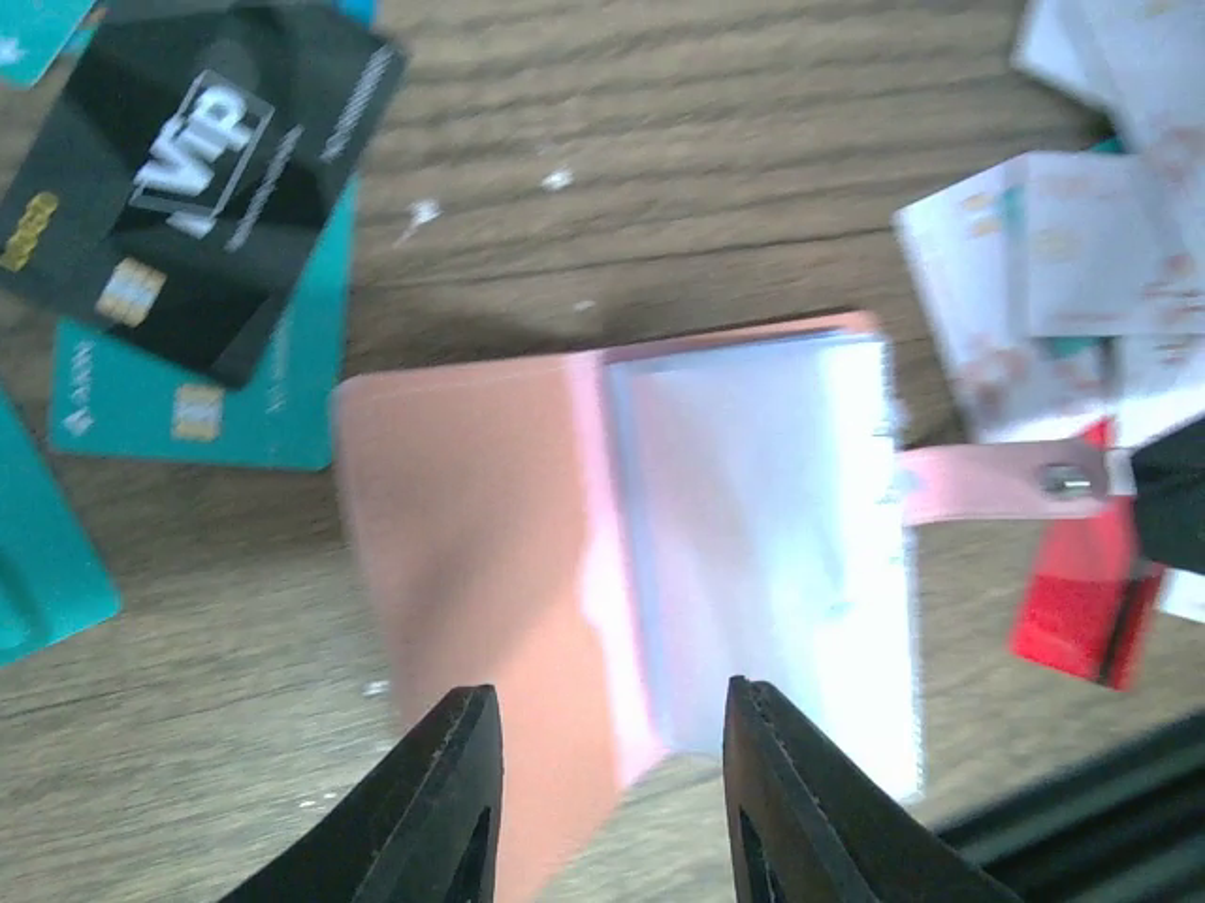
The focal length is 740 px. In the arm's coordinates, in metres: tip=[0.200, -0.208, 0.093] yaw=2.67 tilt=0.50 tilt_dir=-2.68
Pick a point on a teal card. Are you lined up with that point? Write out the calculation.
Teal card: pixel (123, 403)
Spot straight below the gripper: (516, 604)
Error right in the image ≈ -0.079 m
Error up in the image ≈ 0.045 m
Image right, in the arm's axes = (cos(yaw), sin(yaw)) = (cos(2.67), sin(2.67)) = (-0.891, 0.454)
Image up, in the arm's axes = (-sin(yaw), cos(yaw)) = (-0.454, -0.891)
Move = error right × image right + error up × image up = -0.079 × (-0.891, 0.454) + 0.045 × (-0.454, -0.891) = (0.050, -0.076) m
Goal = tip + move = (0.200, -0.208) + (0.050, -0.076) = (0.250, -0.284) m
Length of the move = √(0.050² + (-0.076)²) = 0.091 m
Lined up (within 0.02 m)? 0.091 ≥ 0.02, so no
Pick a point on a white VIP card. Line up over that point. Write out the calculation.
White VIP card: pixel (1098, 271)
Spot straight below the gripper: (516, 604)
Error right in the image ≈ 0.183 m
Error up in the image ≈ 0.084 m
Image right, in the arm's axes = (cos(yaw), sin(yaw)) = (cos(2.67), sin(2.67)) = (-0.891, 0.454)
Image up, in the arm's axes = (-sin(yaw), cos(yaw)) = (-0.454, -0.891)
Move = error right × image right + error up × image up = 0.183 × (-0.891, 0.454) + 0.084 × (-0.454, -0.891) = (-0.201, 0.008) m
Goal = tip + move = (0.200, -0.208) + (-0.201, 0.008) = (-0.001, -0.200) m
Length of the move = √((-0.201)² + 0.008²) = 0.201 m
Already lined up (within 0.02 m)? 0.201 ≥ 0.02, so no
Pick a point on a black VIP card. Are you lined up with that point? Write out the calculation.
Black VIP card: pixel (181, 179)
Spot straight below the gripper: (516, 604)
Error right in the image ≈ -0.066 m
Error up in the image ≈ 0.092 m
Image right, in the arm's axes = (cos(yaw), sin(yaw)) = (cos(2.67), sin(2.67)) = (-0.891, 0.454)
Image up, in the arm's axes = (-sin(yaw), cos(yaw)) = (-0.454, -0.891)
Move = error right × image right + error up × image up = -0.066 × (-0.891, 0.454) + 0.092 × (-0.454, -0.891) = (0.017, -0.112) m
Goal = tip + move = (0.200, -0.208) + (0.017, -0.112) = (0.217, -0.320) m
Length of the move = √(0.017² + (-0.112)²) = 0.113 m
Lined up (within 0.02 m)? 0.113 ≥ 0.02, so no
